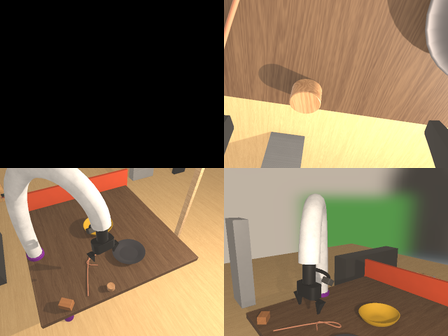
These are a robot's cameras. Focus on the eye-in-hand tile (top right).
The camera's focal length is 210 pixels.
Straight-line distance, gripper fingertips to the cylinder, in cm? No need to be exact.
Close to 13 cm.
